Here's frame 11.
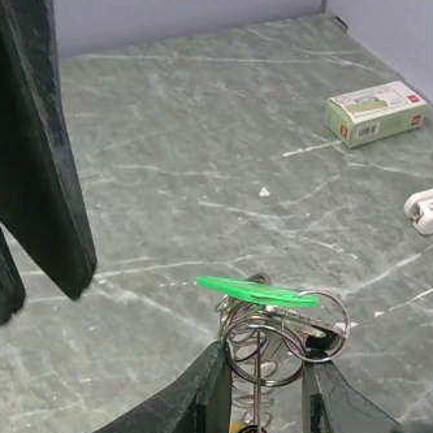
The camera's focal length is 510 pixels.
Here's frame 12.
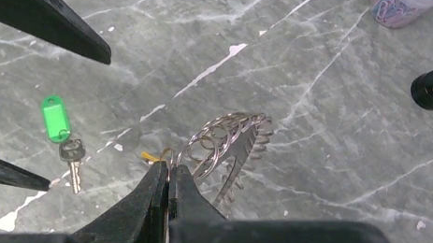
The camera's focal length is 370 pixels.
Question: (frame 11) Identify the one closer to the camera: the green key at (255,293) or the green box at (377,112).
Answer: the green key

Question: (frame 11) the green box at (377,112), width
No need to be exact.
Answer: 6 cm

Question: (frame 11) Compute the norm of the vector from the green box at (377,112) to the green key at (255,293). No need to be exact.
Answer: 51 cm

